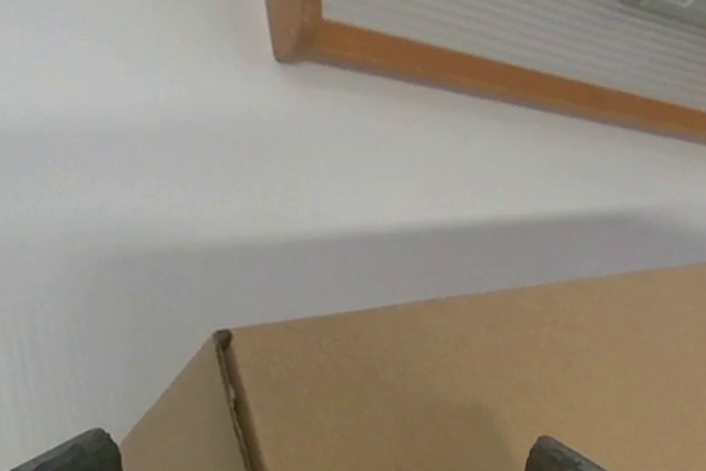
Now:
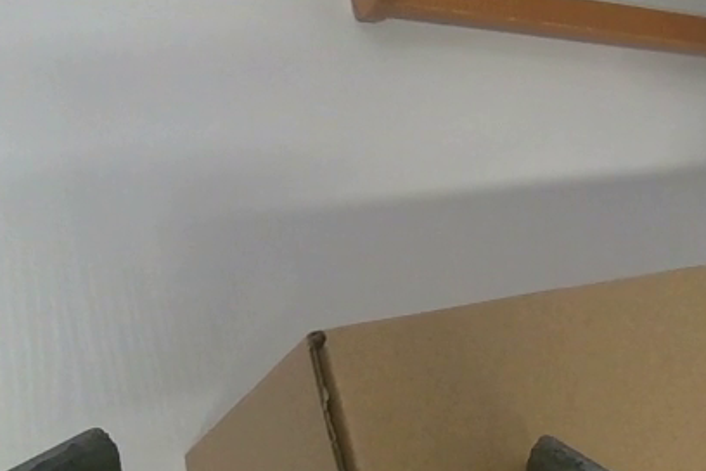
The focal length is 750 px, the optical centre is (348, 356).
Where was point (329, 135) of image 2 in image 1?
[249, 164]
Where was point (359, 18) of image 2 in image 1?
[278, 58]
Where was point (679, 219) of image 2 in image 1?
[572, 262]
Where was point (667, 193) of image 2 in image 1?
[561, 238]
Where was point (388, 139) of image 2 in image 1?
[305, 171]
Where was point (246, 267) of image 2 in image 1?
[164, 283]
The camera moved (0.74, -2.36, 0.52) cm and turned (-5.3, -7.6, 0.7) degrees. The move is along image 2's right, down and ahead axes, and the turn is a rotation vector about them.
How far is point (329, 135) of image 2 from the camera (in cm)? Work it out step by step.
Match in image 1: (249, 164)
Lens distortion: small
Corrected for the turn = (249, 164) rotated by (5.3, 7.6, -0.7) degrees = (345, 91)
Disparity in y = 91 - 135 = -44 px
Pixels from centre = 91 - 356 = -265 px
Depth = (focal length * move down - pixels from centre * move ahead) / disparity = (750 * (-2.36) - (-265) * 0.52) / (-44) = (-1770 - (-137.8)) / (-44) = -1632.2 / (-44) = 37.1 cm
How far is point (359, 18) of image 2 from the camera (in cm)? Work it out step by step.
Match in image 1: (278, 58)
Lens distortion: small
Corrected for the turn = (278, 58) rotated by (5.3, 7.6, -0.7) degrees = (373, -24)
Disparity in y = -24 - 18 = -42 px
Pixels from centre = -24 - 356 = -380 px
Depth = (focal length * move down - pixels from centre * move ahead) / disparity = (750 * (-2.36) - (-380) * 0.52) / (-42) = (-1770 - (-197.6)) / (-42) = -1572.4 / (-42) = 37.4 cm
